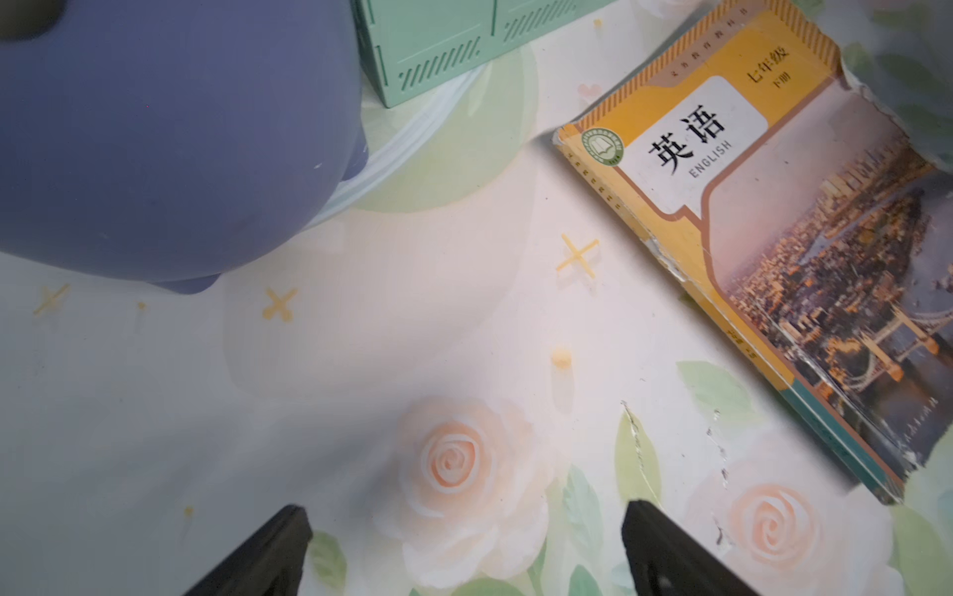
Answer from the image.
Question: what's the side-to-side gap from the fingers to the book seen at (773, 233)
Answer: 19 centimetres right

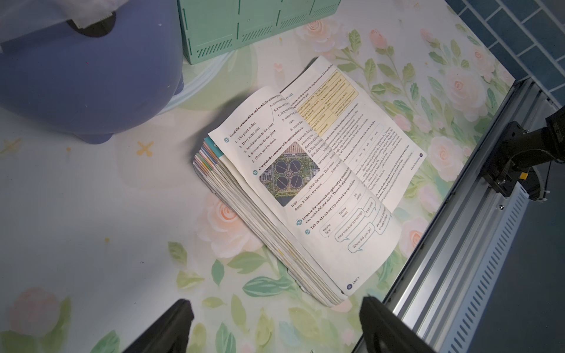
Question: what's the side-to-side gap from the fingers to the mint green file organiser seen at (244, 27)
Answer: 5 centimetres left

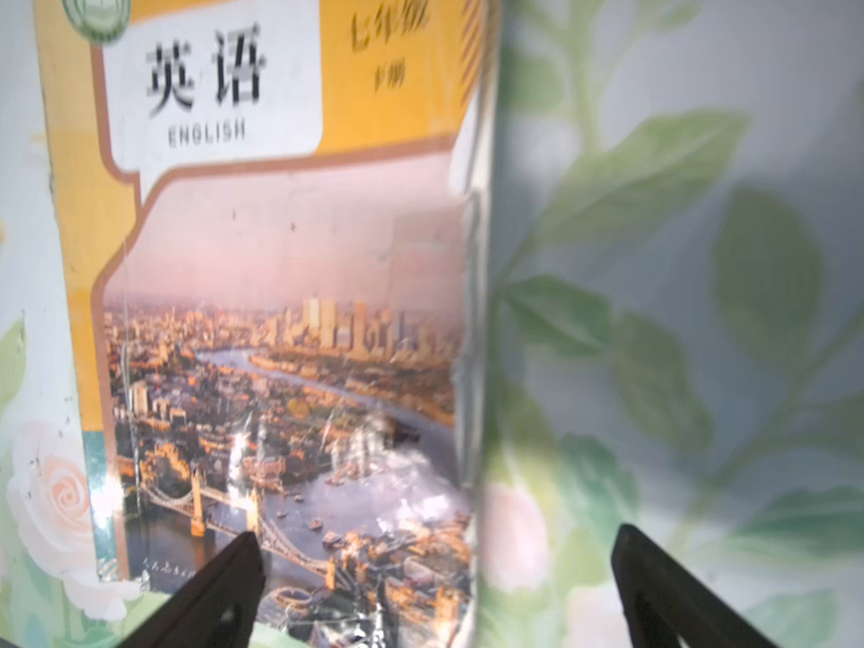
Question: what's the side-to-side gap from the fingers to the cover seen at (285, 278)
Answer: 5 centimetres left

